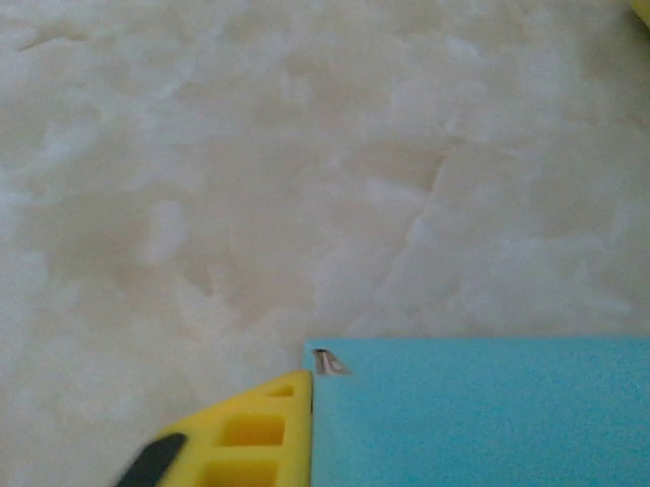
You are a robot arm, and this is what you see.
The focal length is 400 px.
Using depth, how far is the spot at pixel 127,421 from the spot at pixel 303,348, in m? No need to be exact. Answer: The distance is about 0.06 m.
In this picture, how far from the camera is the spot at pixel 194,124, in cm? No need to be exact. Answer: Roughly 16 cm.
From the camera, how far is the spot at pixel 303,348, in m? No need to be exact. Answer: Estimated at 0.14 m.
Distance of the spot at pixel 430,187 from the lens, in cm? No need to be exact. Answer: Approximately 16 cm.
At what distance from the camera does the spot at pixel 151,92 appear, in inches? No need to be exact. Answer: It's about 7 in away.
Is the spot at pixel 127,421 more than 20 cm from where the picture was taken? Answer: no
